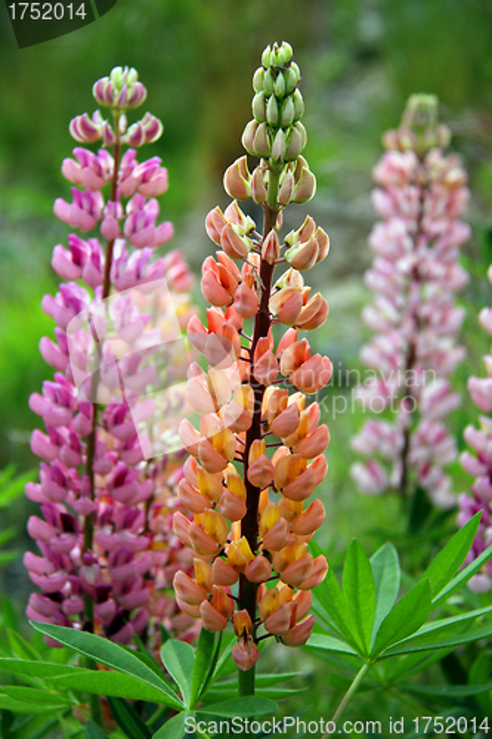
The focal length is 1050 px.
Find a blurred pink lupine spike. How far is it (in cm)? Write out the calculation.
Location: (86, 436)
Endpoints: (104, 631), (117, 68)
Size in pixels = sqrt((117 - 104)^2 + (631 - 68)^2) = 563 px
Actual size ≈ 27.8 cm
Depth = focal length * actual size / size in pixels = 1050 * 27.8 / 563 = 51.8 cm
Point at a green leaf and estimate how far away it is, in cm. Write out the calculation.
Location: (110, 656)
Endpoints: (31, 622), (182, 704)
Size in pixels = sqrt((182 - 31)^2 + (704 - 622)^2) = 172 px
Actual size ≈ 7.1 cm
Depth = focal length * actual size / size in pixels = 1050 * 7.1 / 172 = 43.3 cm
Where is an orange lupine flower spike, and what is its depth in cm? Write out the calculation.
Location: (250, 393)
Endpoints: (250, 673), (272, 48)
Size in pixels = sqrt((272 - 250)^2 + (673 - 48)^2) = 625 px
Actual size ≈ 25.9 cm
Depth = focal length * actual size / size in pixels = 1050 * 25.9 / 625 = 43.5 cm
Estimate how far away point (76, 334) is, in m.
0.510
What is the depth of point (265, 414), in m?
0.439
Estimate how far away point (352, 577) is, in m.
0.473
